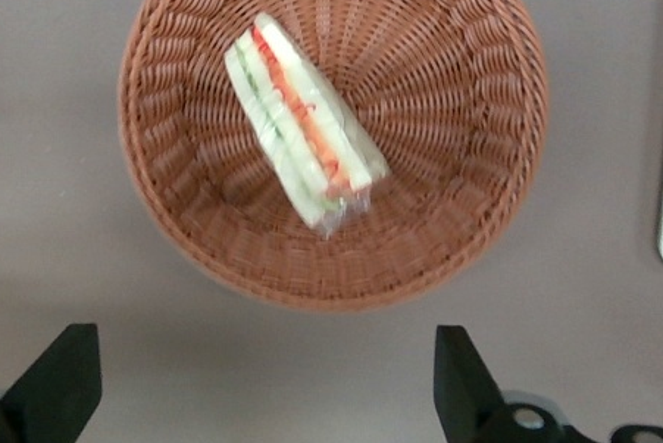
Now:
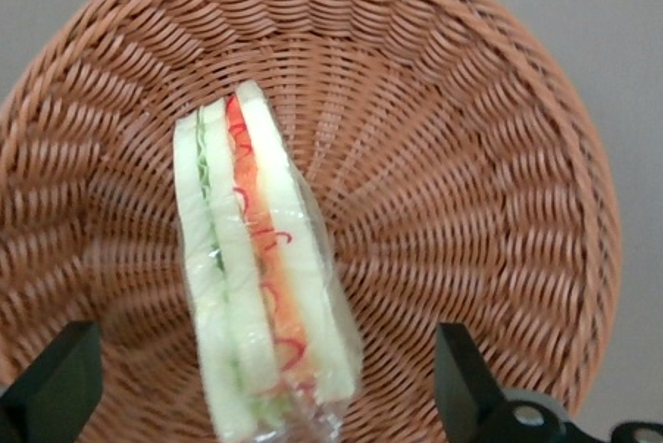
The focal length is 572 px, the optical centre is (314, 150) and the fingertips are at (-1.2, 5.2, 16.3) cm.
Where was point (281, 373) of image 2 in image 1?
[329, 182]
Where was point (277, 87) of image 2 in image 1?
[280, 8]
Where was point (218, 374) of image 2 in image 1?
[295, 193]
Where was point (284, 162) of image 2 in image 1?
[298, 60]
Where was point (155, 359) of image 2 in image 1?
[263, 207]
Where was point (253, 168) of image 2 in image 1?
[280, 70]
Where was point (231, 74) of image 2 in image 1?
[248, 9]
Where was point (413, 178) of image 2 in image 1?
[392, 39]
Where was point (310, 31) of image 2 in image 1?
out of view
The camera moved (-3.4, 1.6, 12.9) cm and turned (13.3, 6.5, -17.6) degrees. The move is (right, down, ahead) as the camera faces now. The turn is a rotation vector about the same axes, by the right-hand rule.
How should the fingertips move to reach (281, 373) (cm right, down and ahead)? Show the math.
Match in image 1: (329, 182)
Lens distortion: small
Without the rotation = (329, 182) rotated by (-13.3, -6.5, 17.6) degrees = (232, 311)
Shift in y = 311 - 373 = -62 px
Pixels from centre = 311 - 150 = 161 px
Depth = (focal length × move down - pixels from centre × move ahead) / shift = (572 × 1.6 - 161 × 12.9) / (-62) = (915.2 - 2076.9) / (-62) = -1161.7 / (-62) = 18.7 cm
Right of the camera = (x - centre x) × depth / focal length = (281 - 314) × 18.7 / 572 = -1.1 cm
Down from the camera = (y - centre y) × depth / focal length = (373 - 150) × 18.7 / 572 = 7.3 cm
From the fingertips = (right, down, depth) - fingertips = (-1.1, 7.3, 18.7) - (-1.2, 5.2, 16.3) = (0.1, 2.1, 2.4) cm
If I closed now, would that point be between the fingertips? no
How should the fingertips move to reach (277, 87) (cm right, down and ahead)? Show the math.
Match in image 1: (280, 8)
Lens distortion: small
Without the rotation = (280, 8) rotated by (-13.3, -6.5, 17.6) degrees = (241, 128)
Shift in y = 128 - 87 = 41 px
Pixels from centre = 128 - 150 = -22 px
Depth = (focal length × move down - pixels from centre × move ahead) / shift = (572 × 1.6 - (-22) × 12.9) / 41 = (915.2 - (-283.8)) / 41 = 1199 / 41 = 29.2 cm
Right of the camera = (x - centre x) × depth / focal length = (277 - 314) × 29.2 / 572 = -1.9 cm
Down from the camera = (y - centre y) × depth / focal length = (87 - 150) × 29.2 / 572 = -3.2 cm
From the fingertips = (right, down, depth) - fingertips = (-1.9, -3.2, 29.2) - (-1.2, 5.2, 16.3) = (-0.7, -8.4, 12.9) cm
If I closed now, would that point be between the fingertips? no
